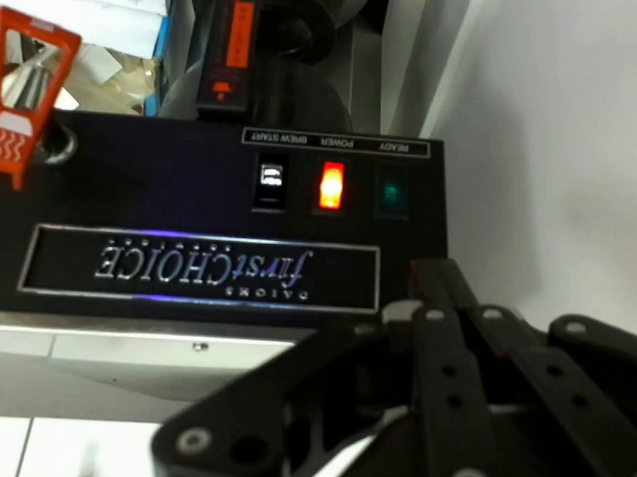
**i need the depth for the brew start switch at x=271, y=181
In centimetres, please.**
23.8 cm.

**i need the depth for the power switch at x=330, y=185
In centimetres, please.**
23.9 cm.

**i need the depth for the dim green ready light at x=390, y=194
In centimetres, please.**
23.9 cm.

